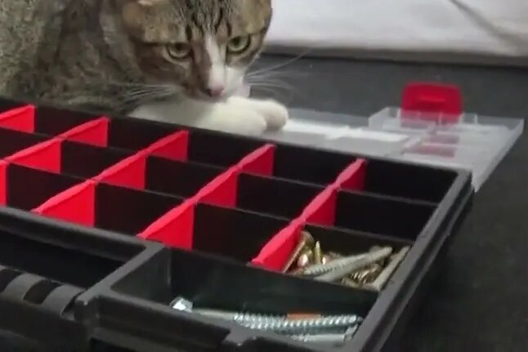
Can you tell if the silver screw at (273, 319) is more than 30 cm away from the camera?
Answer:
yep
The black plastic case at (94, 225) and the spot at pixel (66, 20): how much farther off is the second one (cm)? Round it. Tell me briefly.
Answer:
Close to 25 cm.
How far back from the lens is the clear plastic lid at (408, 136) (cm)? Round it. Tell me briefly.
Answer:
Looks like 91 cm.
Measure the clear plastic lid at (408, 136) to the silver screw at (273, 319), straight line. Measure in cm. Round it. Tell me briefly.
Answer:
Looks like 33 cm.
